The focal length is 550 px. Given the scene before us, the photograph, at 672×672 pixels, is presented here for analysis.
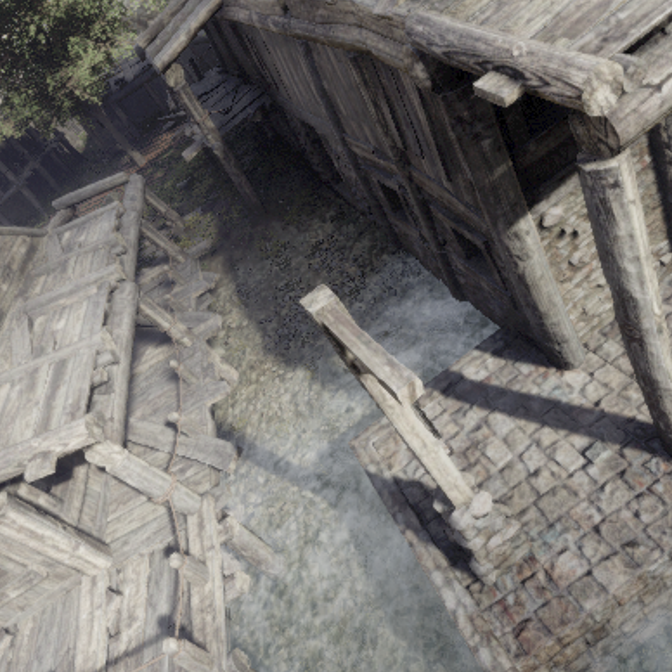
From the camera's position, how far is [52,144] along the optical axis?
32.1 m

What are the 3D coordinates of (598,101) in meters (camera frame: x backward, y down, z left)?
(-4.57, -1.96, -2.14)

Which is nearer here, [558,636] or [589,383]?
[558,636]

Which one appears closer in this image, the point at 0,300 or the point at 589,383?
the point at 589,383

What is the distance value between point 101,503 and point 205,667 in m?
4.21

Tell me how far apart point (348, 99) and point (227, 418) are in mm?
8008

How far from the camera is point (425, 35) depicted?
18.7 feet

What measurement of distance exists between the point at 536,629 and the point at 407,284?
7668mm

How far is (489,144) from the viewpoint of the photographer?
6.62m

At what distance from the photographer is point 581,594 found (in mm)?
7328

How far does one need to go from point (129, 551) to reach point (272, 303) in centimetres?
713

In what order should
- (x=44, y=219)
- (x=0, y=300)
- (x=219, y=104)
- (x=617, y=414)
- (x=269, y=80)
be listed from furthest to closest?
1. (x=44, y=219)
2. (x=219, y=104)
3. (x=269, y=80)
4. (x=0, y=300)
5. (x=617, y=414)

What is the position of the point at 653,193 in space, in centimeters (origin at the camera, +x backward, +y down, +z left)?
(-840, -215, -460)

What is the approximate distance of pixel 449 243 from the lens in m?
9.93

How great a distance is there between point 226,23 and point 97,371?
10.3 m

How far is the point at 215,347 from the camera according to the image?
1484 cm

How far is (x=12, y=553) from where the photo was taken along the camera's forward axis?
920 centimetres

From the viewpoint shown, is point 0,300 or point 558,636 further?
point 0,300

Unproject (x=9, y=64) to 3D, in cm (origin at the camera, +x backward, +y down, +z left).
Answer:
(-2189, -1207, 1460)

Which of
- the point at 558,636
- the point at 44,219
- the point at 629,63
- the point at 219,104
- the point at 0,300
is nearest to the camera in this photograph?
the point at 629,63

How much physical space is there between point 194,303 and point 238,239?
3.00 meters

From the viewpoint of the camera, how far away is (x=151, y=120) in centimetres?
3153

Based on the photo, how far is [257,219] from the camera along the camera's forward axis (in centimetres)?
1668
